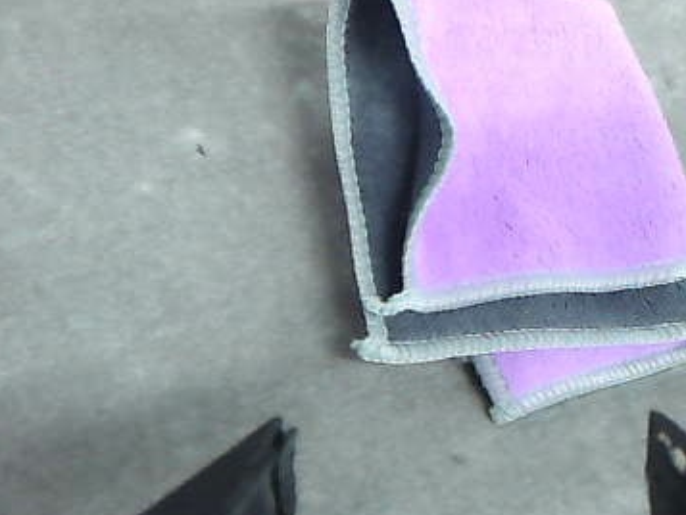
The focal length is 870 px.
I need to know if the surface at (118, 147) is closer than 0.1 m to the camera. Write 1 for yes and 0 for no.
0
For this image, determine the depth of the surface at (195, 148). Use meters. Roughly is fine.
0.28 m.
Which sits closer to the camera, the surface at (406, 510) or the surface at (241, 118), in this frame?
The surface at (406, 510).
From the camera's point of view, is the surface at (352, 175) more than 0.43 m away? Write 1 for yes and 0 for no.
0
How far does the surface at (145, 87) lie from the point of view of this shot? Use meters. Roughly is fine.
0.28 m.
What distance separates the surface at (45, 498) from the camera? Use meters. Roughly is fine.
0.23 m.
